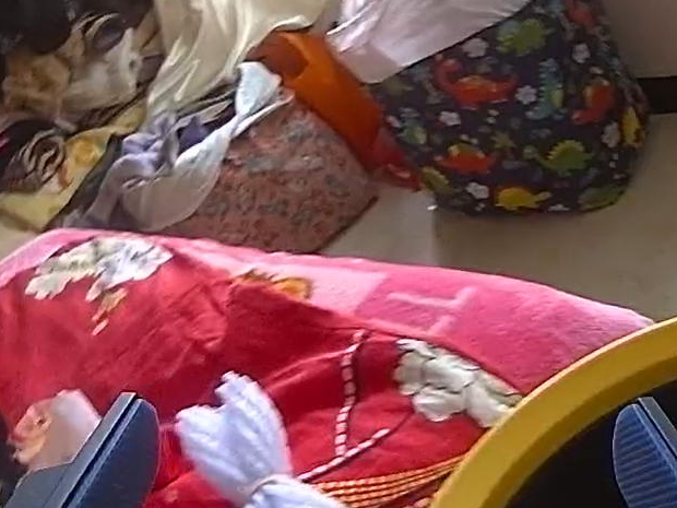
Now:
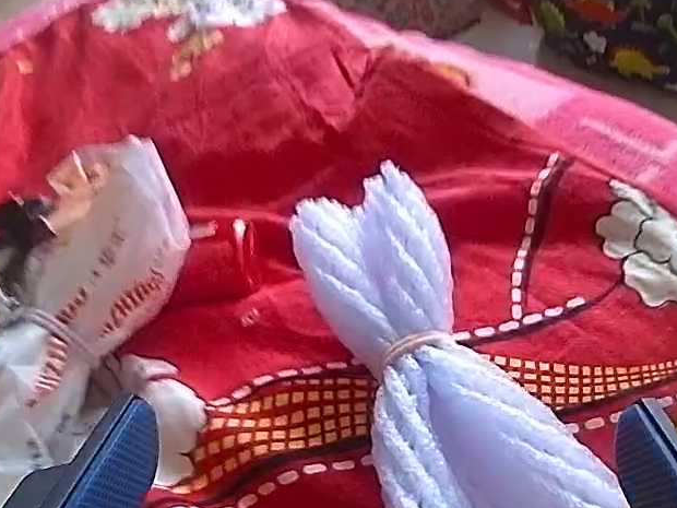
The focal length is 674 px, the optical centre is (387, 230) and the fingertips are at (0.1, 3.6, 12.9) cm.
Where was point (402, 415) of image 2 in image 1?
out of view
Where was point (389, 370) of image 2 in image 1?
[246, 505]
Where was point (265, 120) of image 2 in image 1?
[164, 355]
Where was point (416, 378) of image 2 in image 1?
[263, 505]
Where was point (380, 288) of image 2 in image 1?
[236, 455]
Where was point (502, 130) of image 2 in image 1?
[323, 323]
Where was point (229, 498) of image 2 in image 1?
out of view
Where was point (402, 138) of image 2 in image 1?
[255, 347]
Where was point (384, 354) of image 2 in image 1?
[244, 496]
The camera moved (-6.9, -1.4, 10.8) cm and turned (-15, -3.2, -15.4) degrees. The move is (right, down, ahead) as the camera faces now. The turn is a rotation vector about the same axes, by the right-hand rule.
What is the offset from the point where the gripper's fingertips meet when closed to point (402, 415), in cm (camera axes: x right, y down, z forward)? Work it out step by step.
Match in image 1: out of view, so can't triangulate
Depth ≈ 18.7 cm
Right of the camera ≈ 0.4 cm
Down from the camera ≈ 5.3 cm
Offset = (right, down, depth) − fingertips = (0.4, 5.3, 18.7) − (0.1, 3.6, 12.9) = (0.3, 1.7, 5.8) cm
If I closed now, would that point be between the fingertips? no
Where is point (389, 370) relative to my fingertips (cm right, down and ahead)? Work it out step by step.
Match in image 1: (246, 505)
Lens distortion: too large to triangulate
Depth ≈ 20.1 cm
Right of the camera = (x − centre x) × depth ÷ focal length = (389 − 387) × 20.1 ÷ 674 = 0.1 cm
Down from the camera = (y − centre y) × depth ÷ focal length = (370 − 230) × 20.1 ÷ 674 = 4.2 cm
Offset = (right, down, depth) − fingertips = (0.1, 4.2, 20.1) − (0.1, 3.6, 12.9) = (0.0, 0.6, 7.2) cm
If I closed now, would that point be between the fingertips? no
